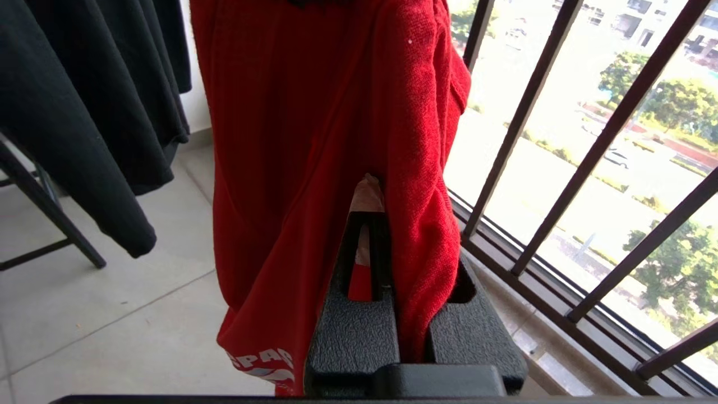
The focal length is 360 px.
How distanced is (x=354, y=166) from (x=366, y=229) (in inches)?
1.05

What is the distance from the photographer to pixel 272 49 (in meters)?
0.13

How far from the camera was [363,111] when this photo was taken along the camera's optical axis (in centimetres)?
12.0

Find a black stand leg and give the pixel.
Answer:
[66, 223]

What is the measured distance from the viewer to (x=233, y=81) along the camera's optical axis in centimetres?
14.3

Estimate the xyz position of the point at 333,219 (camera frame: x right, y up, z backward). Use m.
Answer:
(-0.010, -0.005, -0.138)

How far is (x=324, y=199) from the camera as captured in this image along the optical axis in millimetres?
134

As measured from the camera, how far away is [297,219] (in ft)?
0.49

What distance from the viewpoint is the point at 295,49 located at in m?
0.13

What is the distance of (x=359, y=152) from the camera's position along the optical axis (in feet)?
0.41

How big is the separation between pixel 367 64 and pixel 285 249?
8.3cm

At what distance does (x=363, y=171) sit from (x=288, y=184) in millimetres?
48

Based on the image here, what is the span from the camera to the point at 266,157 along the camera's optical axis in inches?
6.22

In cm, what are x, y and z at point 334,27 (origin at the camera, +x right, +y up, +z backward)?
(-0.8, 6.0, -12.3)

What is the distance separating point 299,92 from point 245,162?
42 mm
